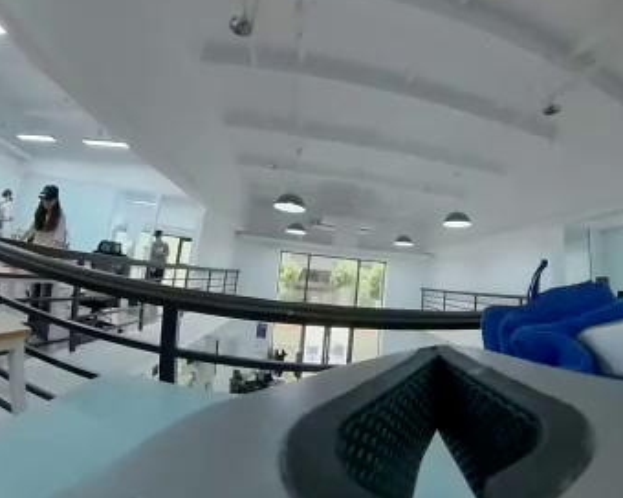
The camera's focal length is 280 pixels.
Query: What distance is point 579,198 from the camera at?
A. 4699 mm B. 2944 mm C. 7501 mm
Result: B
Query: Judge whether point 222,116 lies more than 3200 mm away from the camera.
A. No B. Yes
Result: B
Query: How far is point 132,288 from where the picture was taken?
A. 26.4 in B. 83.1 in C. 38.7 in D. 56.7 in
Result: C
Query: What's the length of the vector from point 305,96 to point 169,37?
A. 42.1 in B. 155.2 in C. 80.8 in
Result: C
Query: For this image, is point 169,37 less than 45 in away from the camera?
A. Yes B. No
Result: B
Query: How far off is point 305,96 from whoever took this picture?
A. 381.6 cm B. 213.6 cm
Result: A
